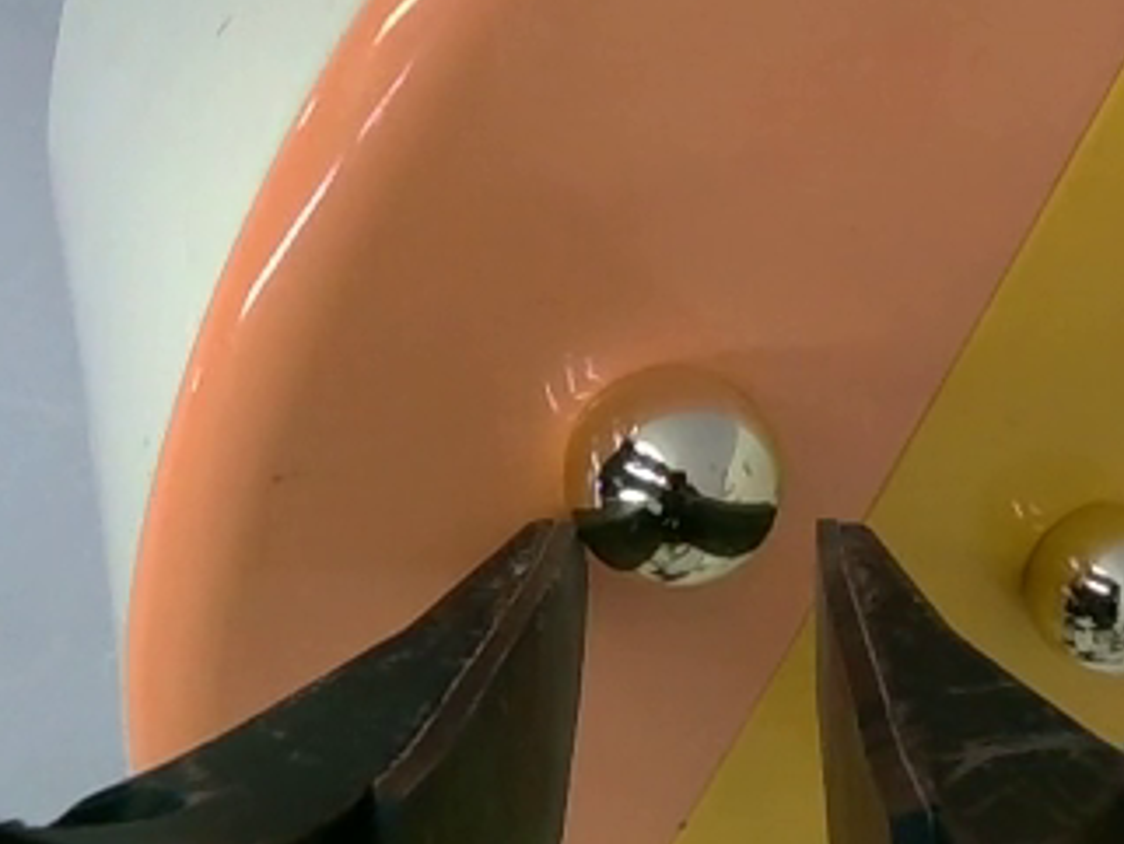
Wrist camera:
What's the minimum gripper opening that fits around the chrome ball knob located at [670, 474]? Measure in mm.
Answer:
~22 millimeters
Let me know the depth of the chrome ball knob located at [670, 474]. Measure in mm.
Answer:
~139 millimeters
